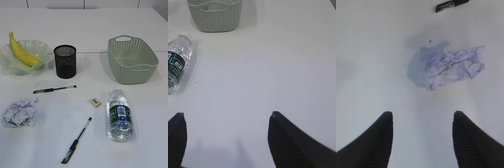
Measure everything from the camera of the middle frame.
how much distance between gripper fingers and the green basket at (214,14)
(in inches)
15.9 inches
